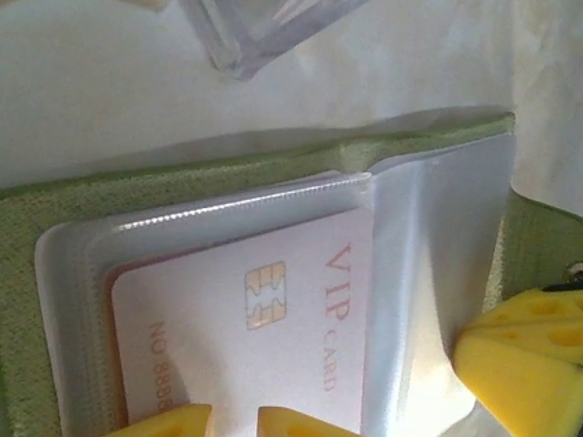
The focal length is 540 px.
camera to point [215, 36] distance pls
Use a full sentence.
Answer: Point [215, 36] has a depth from the camera of 3.5 inches.
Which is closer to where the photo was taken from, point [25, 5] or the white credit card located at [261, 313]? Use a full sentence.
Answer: Between the white credit card located at [261, 313] and point [25, 5], the nearer to the camera turns out to be point [25, 5].
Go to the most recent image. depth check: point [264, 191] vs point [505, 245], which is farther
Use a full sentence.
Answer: When point [264, 191] and point [505, 245] are compared by camera distance, the farther is point [505, 245].
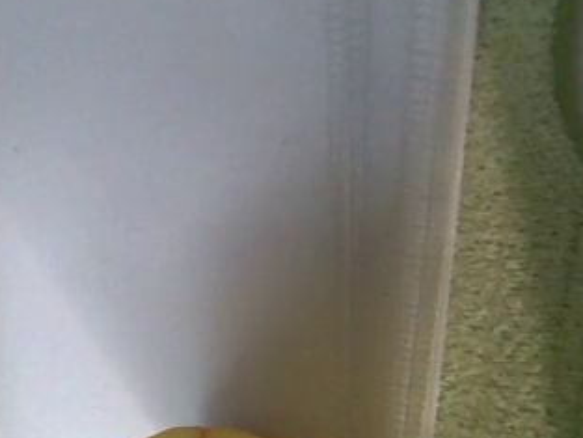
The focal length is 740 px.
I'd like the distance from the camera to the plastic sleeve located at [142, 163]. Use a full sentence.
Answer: The camera is separated from the plastic sleeve located at [142, 163] by 3.4 inches.
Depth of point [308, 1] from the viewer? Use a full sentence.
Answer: Point [308, 1] has a depth from the camera of 2.8 inches.
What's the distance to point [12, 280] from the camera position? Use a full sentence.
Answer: Point [12, 280] sits 4.1 inches from the camera.
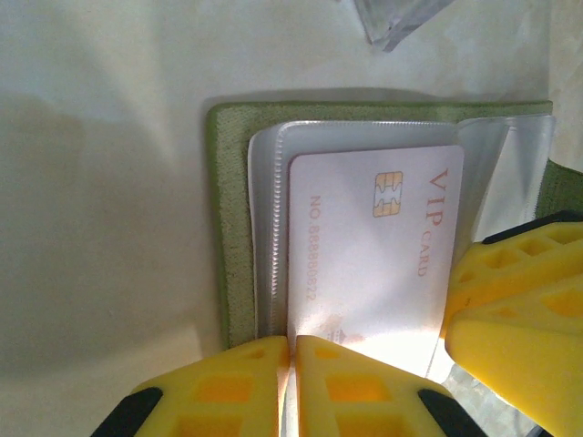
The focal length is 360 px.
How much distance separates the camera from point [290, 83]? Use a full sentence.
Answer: Seen from the camera, point [290, 83] lies at a depth of 3.3 inches.
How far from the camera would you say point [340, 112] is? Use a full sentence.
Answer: The depth at point [340, 112] is 3.5 inches.
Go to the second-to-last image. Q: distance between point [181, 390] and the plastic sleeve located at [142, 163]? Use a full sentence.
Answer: Between point [181, 390] and the plastic sleeve located at [142, 163], the distance is 1.2 inches.
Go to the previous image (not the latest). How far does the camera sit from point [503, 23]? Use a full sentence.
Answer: The photo places point [503, 23] at a depth of 2.8 inches.
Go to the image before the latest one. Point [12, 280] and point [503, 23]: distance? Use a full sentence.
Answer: In the real scene, point [12, 280] and point [503, 23] are separated by 2.9 inches, point to point.
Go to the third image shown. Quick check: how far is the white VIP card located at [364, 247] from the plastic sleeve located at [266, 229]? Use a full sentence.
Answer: The direct distance between the white VIP card located at [364, 247] and the plastic sleeve located at [266, 229] works out to 1.1 inches.
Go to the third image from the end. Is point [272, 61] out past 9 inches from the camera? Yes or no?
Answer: No.
